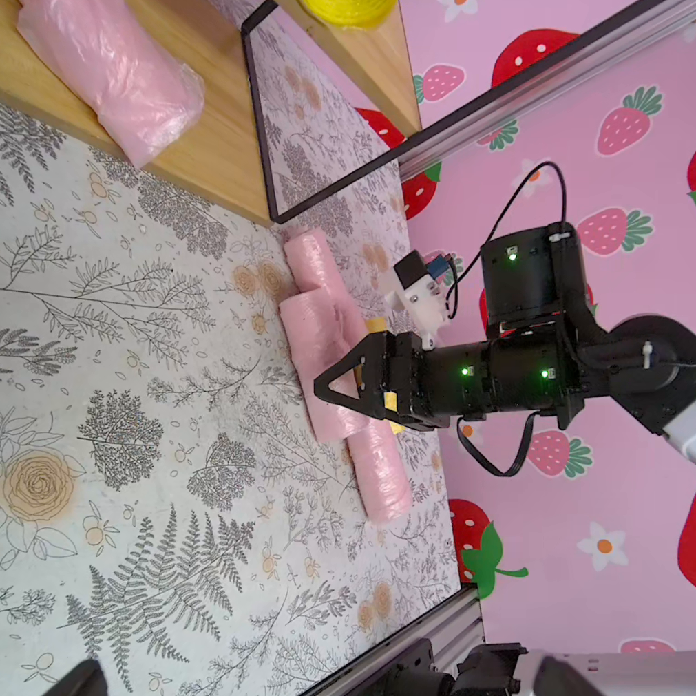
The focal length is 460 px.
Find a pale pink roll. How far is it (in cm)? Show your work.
Position in the image: (381, 471)
Edges: (367, 426), (394, 519)
Span in the image = sqrt((394 - 367)^2 + (519 - 426)^2) = 97 px
Physical span: about 10.1 cm
Depth = focal length * physical span / span in the image = 460 * 10.1 / 97 = 47.9 cm
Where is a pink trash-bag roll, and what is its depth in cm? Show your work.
Position in the image: (78, 27)
Edges: (67, 85), (139, 24)
Span in the image = sqrt((139 - 67)^2 + (85 - 24)^2) = 94 px
Physical span: about 5.8 cm
Depth = focal length * physical span / span in the image = 460 * 5.8 / 94 = 28.4 cm
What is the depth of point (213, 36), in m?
0.44
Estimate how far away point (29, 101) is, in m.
0.29
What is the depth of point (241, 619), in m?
0.36
